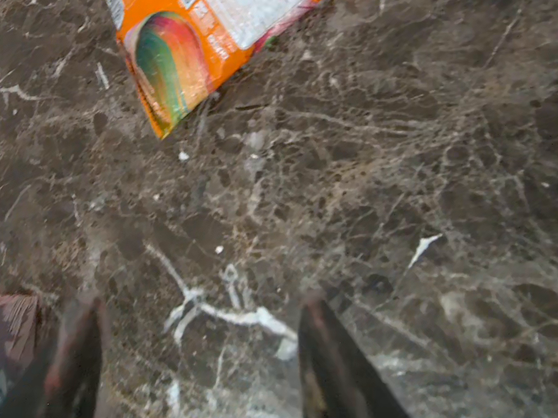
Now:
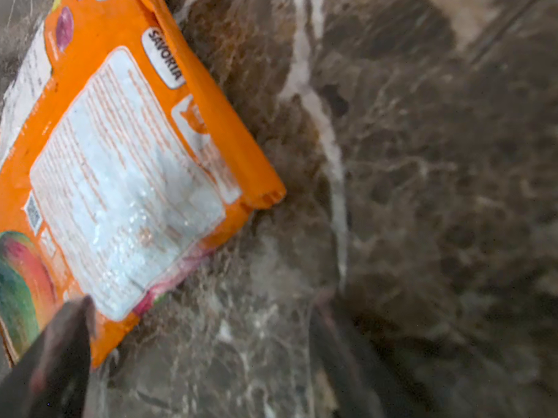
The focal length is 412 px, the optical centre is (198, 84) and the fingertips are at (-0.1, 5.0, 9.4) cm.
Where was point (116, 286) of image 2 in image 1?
[250, 25]
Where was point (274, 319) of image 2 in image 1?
[340, 38]
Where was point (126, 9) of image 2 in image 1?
out of view
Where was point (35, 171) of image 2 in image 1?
out of view
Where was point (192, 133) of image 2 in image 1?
out of view
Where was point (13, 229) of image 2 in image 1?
[164, 10]
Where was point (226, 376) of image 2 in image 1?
[306, 75]
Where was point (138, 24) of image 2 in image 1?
out of view
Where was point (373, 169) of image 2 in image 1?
out of view
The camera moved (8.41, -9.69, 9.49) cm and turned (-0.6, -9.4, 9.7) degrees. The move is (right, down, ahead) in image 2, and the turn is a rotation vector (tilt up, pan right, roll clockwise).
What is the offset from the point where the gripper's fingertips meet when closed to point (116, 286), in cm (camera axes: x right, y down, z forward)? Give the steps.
Same point in image 1: (250, 25)
Lens distortion: small
Without the rotation = (250, 25) rotated by (0.6, 9.4, -9.7) degrees = (309, 5)
Disparity in y = 5 - 286 = -281 px
Pixels from centre = 5 - 84 = -79 px
Depth = (focal length * move down - pixels from centre * move ahead) / disparity = (412 * (-9.69) - (-79) * 9.49) / (-281) = (-3992.28 - (-749.71)) / (-281) = -3242.57 / (-281) = 11.5 cm
Right of the camera: about -2.3 cm
Down from the camera: about 5.3 cm
Offset = (right, down, depth) - fingertips = (-2.3, 5.3, 11.5) - (-0.1, 5.0, 9.4) = (-2.2, 0.3, 2.1) cm
Would closing now pinch that exact spot? no
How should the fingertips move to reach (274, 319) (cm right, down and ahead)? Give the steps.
Same point in image 1: (340, 38)
Lens distortion: small
Without the rotation = (340, 38) rotated by (0.6, 9.4, -9.7) degrees = (410, -1)
Disparity in y = -1 - 319 = -320 px
Pixels from centre = -1 - 84 = -85 px
Depth = (focal length * move down - pixels from centre * move ahead) / disparity = (412 * (-9.69) - (-85) * 9.49) / (-320) = (-3992.28 - (-806.65)) / (-320) = -3185.63 / (-320) = 10.0 cm
Right of the camera: about 1.8 cm
Down from the camera: about 5.3 cm
Offset = (right, down, depth) - fingertips = (1.8, 5.3, 10.0) - (-0.1, 5.0, 9.4) = (1.9, 0.3, 0.6) cm
Would closing now pinch that exact spot? yes
